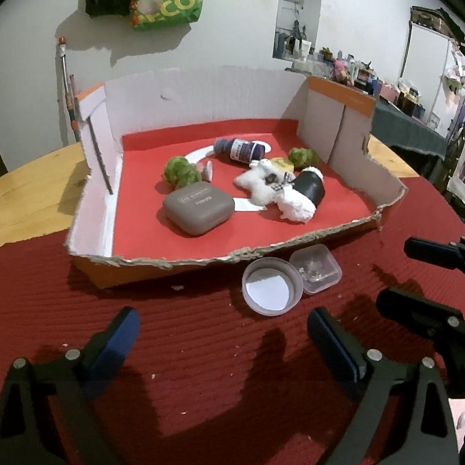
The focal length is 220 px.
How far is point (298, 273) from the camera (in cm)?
14.6
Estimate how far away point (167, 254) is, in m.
0.16
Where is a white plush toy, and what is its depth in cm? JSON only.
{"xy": [270, 191], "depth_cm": 19.0}
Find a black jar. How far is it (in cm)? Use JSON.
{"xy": [310, 185], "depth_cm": 17.8}
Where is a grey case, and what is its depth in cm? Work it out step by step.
Location: (198, 211)
Endpoints: (172, 222), (224, 191)
Apparent size = sqrt((224 - 172)**2 + (222 - 191)**2) = 61 px
Actual size ~ 4.8 cm
Distance = focal length * actual size / apparent size = 220 * 4.8 / 61 = 17.3 cm
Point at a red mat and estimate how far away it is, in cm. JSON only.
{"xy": [187, 358], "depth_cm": 11.9}
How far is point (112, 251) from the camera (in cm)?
15.6
